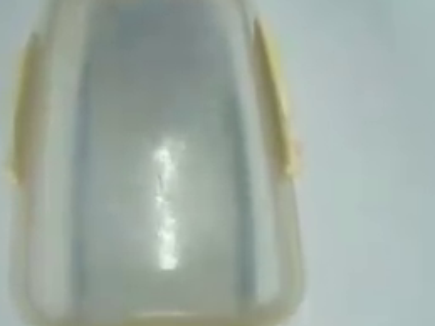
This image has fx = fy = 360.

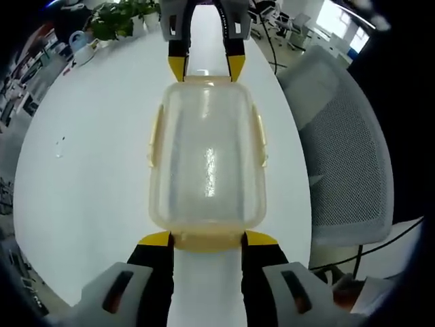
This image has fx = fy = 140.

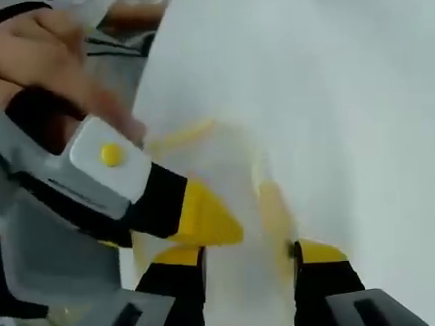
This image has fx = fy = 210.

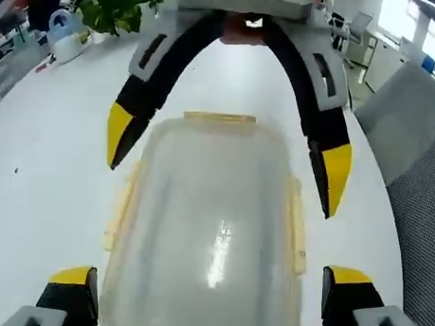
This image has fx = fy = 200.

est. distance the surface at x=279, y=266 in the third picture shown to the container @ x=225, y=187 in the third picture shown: 10 cm.
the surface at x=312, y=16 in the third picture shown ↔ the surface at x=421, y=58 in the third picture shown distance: 18 cm.
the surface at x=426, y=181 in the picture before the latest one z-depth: 13 cm.
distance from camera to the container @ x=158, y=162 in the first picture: 18 cm.
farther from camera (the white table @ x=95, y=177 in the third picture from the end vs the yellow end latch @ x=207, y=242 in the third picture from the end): The white table.
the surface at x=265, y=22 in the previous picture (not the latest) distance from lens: 27 cm.
